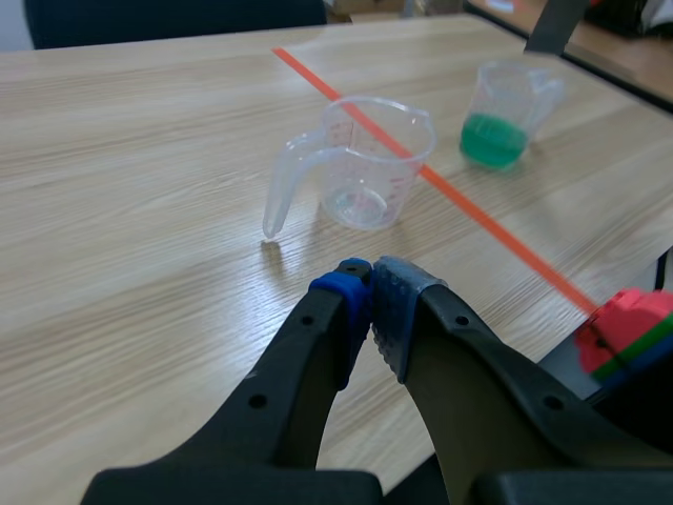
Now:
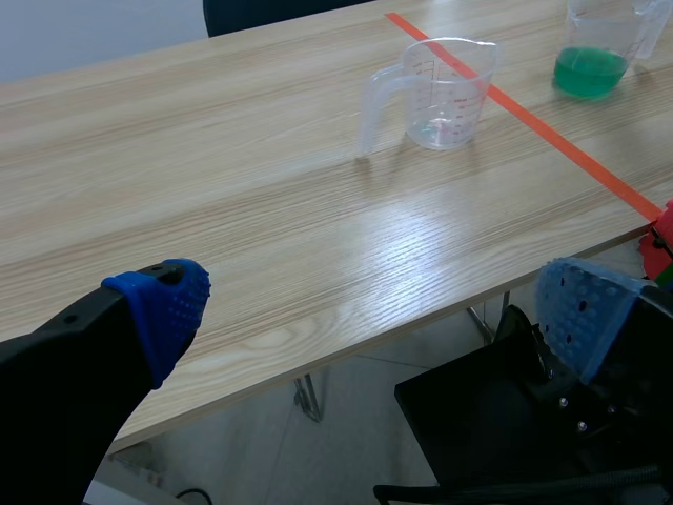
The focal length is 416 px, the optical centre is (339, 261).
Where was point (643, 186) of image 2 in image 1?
[570, 273]
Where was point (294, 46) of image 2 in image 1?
[163, 77]
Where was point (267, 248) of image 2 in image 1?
[147, 400]
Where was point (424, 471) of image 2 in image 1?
out of view
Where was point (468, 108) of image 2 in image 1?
[401, 188]
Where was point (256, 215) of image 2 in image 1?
[124, 340]
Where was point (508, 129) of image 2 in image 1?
[430, 203]
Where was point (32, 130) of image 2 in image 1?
out of view
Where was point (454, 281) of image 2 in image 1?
[414, 423]
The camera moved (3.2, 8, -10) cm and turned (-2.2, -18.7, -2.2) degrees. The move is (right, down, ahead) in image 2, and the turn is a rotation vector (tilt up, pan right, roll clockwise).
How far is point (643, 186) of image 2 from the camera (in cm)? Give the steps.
Same point in image 1: (570, 273)
Lens distortion: small
With the camera's turn undone = (570, 273) rotated by (2.2, 18.7, 2.2) degrees = (796, 273)
Parallax in x = 796 - 643 = 153 px
Pixels from centre = 796 - 339 = 457 px
Depth = (focal length * move right - pixels from centre * move ahead) / parallax = (416 * 3.2 - 457 * (-10)) / 153 = (1331.2 - (-4570)) / 153 = 5901.2 / 153 = 38.6 cm
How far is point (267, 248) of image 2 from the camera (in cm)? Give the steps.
Same point in image 1: (147, 400)
Lens distortion: small
With the camera's turn undone = (147, 400) rotated by (2.2, 18.7, 2.2) degrees = (292, 367)
Parallax in y = 367 - 248 = 119 px
Pixels from centre = 367 - 261 = 106 px
Depth = (focal length * move down - pixels from centre * move ahead) / parallax = (416 * 8 - 106 * (-10)) / 119 = (3328 - (-1060)) / 119 = 4388 / 119 = 36.9 cm
